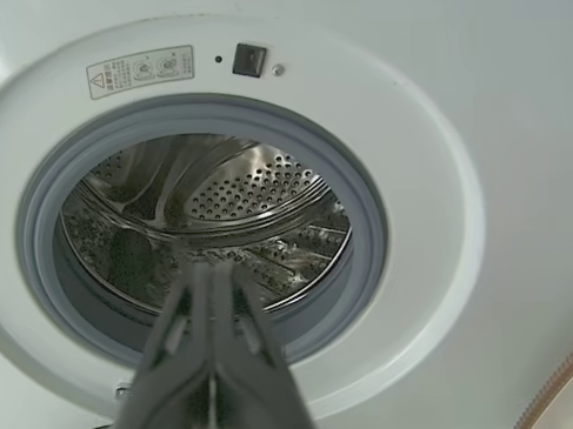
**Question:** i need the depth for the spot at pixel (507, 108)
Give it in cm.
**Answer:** 45.8

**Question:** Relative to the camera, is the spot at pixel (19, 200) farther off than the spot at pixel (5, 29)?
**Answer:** Yes

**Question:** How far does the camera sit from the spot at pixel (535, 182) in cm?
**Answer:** 50.0

